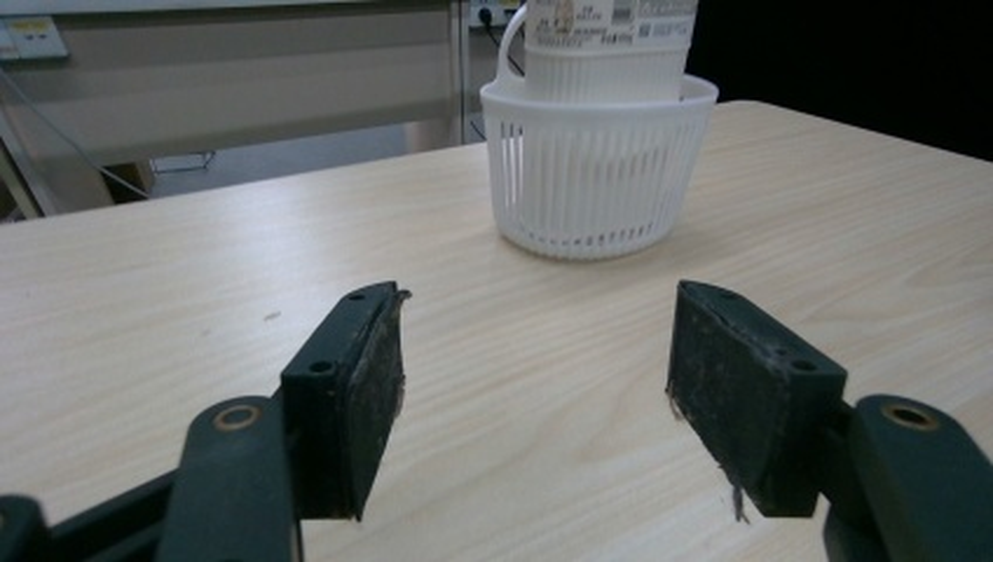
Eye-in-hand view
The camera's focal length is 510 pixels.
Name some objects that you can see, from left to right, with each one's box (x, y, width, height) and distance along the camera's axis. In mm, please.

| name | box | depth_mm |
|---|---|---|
| white plastic container | [480, 35, 237, 225] | 285 |
| white plastic container | [522, 0, 176, 103] | 264 |
| white plastic basket | [527, 49, 162, 54] | 285 |

